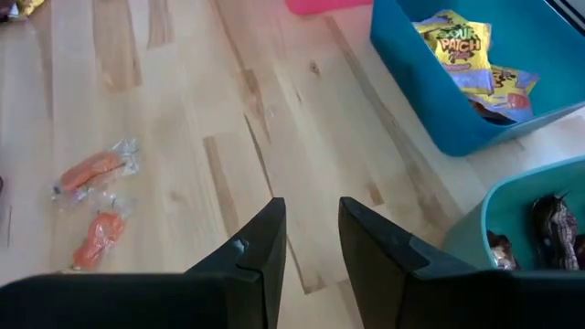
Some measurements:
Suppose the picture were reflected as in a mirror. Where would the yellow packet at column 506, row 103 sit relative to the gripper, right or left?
Left
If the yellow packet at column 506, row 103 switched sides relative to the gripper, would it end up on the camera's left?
Yes
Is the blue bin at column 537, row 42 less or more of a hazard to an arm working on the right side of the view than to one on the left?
More
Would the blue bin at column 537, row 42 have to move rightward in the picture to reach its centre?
No
